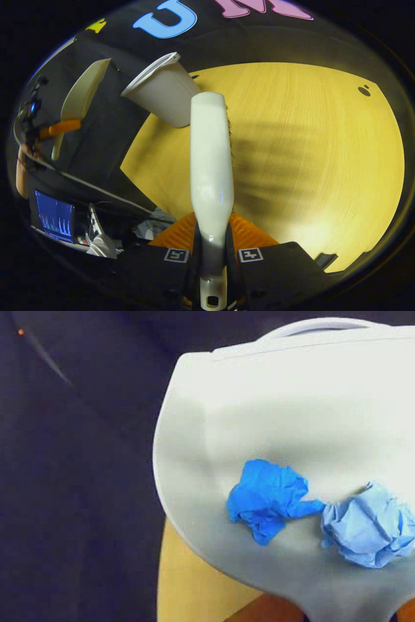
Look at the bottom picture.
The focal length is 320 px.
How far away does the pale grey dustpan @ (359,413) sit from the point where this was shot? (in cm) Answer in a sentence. The pale grey dustpan @ (359,413) appears at a camera distance of 13.4 centimeters.
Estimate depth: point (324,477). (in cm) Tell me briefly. Along the camera's viewing axis, point (324,477) is 14.0 centimeters out.
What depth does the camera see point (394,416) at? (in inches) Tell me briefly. In camera coordinates, point (394,416) has a depth of 5.0 inches.
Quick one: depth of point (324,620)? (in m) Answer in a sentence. Seen from the camera, point (324,620) lies at a depth of 0.096 meters.
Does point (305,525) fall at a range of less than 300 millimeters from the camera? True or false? true
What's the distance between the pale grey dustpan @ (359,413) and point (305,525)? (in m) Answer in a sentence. In the real scene, the pale grey dustpan @ (359,413) and point (305,525) are separated by 0.066 meters, point to point.
